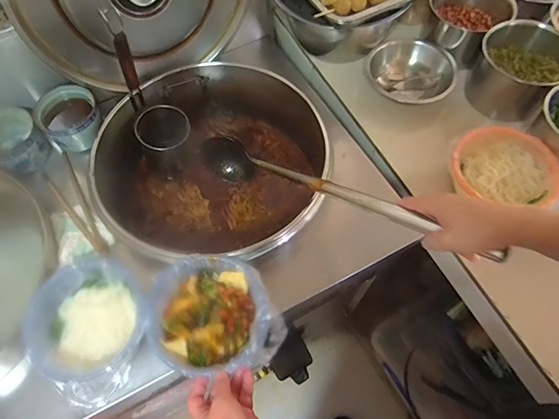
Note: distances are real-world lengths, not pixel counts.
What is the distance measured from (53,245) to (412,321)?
1.016 meters

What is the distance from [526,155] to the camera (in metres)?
0.793

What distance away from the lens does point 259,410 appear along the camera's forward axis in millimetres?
1297

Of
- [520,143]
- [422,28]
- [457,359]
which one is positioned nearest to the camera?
[520,143]

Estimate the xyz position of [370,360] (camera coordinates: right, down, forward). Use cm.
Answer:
(32.0, 53.6, 143.4)

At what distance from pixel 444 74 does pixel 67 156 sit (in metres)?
0.846

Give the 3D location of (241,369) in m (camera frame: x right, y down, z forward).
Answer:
(-0.056, 0.231, 0.574)

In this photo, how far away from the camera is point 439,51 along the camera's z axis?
91.5 cm

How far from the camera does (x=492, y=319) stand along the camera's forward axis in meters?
0.737

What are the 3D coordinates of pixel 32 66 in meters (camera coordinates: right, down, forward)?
(-0.522, -0.301, 0.814)

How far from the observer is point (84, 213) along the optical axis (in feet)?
2.445

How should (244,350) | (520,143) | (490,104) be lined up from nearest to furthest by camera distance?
(244,350) < (520,143) < (490,104)

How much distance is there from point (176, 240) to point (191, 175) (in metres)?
0.171

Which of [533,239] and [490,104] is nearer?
[533,239]

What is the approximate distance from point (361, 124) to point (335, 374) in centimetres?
90.1

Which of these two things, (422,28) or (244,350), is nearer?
(244,350)

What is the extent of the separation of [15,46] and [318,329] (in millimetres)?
1215

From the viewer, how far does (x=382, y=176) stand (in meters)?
0.817

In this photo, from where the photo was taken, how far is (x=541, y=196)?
766 mm

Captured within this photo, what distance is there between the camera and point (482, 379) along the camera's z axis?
1.069 meters

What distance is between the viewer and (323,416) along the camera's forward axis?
1346 millimetres

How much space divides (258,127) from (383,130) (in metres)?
0.291

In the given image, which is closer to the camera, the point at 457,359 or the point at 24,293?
the point at 24,293
